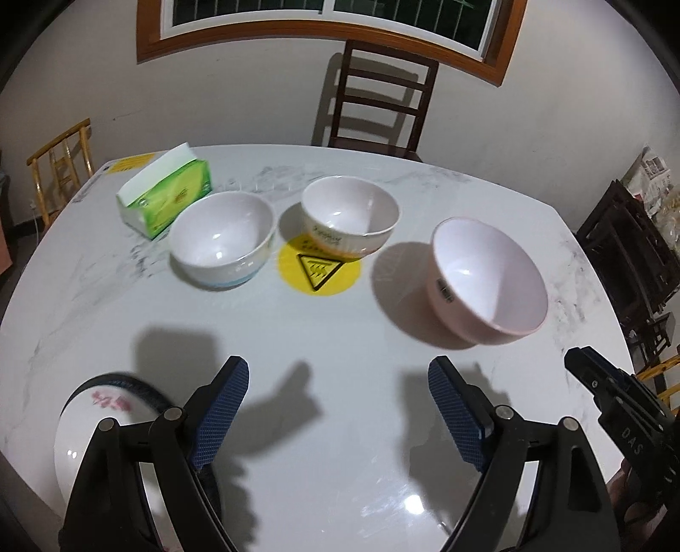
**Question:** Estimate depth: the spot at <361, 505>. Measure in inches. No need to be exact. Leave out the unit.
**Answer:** 6

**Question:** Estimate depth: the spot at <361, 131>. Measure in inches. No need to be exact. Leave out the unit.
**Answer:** 38

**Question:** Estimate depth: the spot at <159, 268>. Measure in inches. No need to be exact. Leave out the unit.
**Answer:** 11

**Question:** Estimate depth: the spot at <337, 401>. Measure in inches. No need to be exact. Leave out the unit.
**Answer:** 9

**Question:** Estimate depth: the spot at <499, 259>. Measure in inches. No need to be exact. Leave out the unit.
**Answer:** 11

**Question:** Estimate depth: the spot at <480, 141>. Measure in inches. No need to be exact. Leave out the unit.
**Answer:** 38

